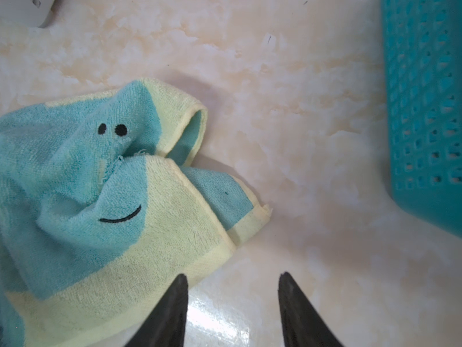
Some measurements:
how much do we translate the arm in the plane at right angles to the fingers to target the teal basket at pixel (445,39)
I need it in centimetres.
right 10.7 / up 10.0
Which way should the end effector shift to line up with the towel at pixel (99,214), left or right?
left
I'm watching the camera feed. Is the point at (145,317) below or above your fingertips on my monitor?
below
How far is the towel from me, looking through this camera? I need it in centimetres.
14.0
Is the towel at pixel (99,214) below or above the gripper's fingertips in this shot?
above
